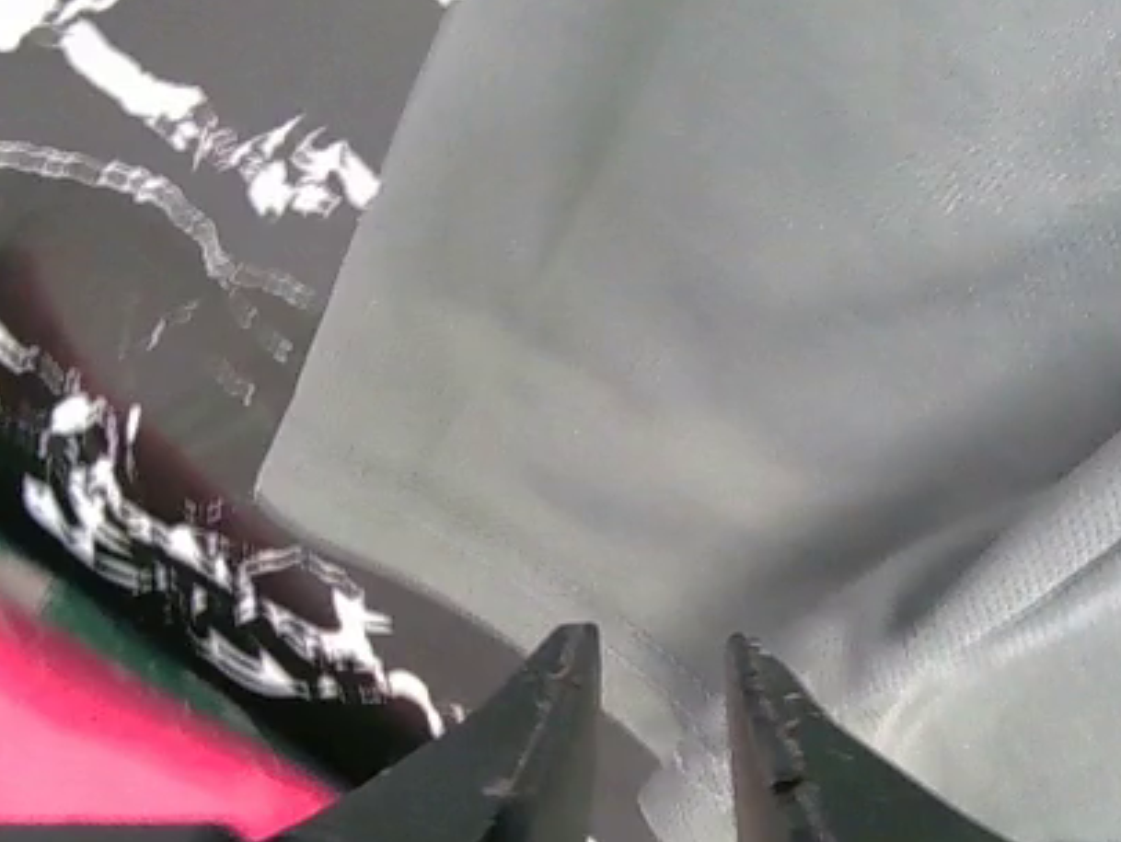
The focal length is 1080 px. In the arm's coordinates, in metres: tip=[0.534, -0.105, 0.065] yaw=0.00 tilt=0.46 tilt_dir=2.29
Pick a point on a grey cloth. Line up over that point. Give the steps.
Grey cloth: at (887, 269)
Spot straight below the gripper: (751, 494)
Offset right in the picture ≈ 0.019 m
Offset up in the picture ≈ 0.043 m
Picture right, in the arm's axes = (cos(yaw), sin(yaw)) = (cos(0.00), sin(0.00)) = (1.000, 0.000)
Picture up, in the arm's axes = (-sin(yaw), cos(yaw)) = (0.000, 1.000)
Move = offset right × picture right + offset up × picture up = 0.019 × (1.000, 0.000) + 0.043 × (0.000, 1.000) = (0.019, 0.043) m
Goal = tip + move = (0.534, -0.105) + (0.019, 0.043) = (0.553, -0.062) m
Distance to move = √(0.019² + 0.043²) = 0.047 m
Already lined up (within 0.02 m)? 0.047 ≥ 0.02, so no
